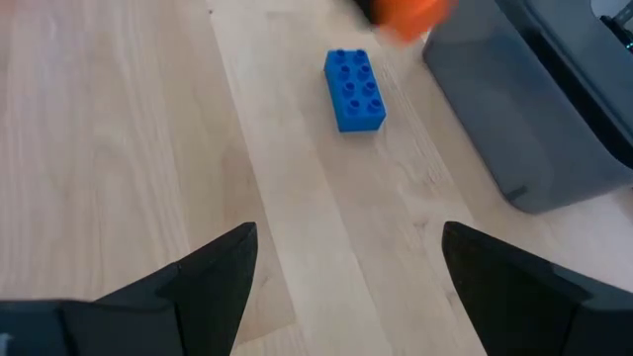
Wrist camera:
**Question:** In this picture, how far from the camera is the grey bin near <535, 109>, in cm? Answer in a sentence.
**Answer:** The grey bin near <535, 109> appears at a camera distance of 19.5 cm.

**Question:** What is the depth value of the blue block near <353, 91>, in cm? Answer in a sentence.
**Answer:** The estimated depth of the blue block near <353, 91> from the camera is 23.0 cm.

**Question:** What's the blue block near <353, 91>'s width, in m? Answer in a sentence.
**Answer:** Width-wise, the blue block near <353, 91> comes in at 0.035 m.

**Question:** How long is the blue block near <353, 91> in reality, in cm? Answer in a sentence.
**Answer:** The object referred to as the blue block near <353, 91> is roughly 6.5 cm long.

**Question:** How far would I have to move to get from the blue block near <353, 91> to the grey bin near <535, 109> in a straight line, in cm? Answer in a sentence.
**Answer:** A straight line from the blue block near <353, 91> to the grey bin near <535, 109> would be 11.5 cm long.

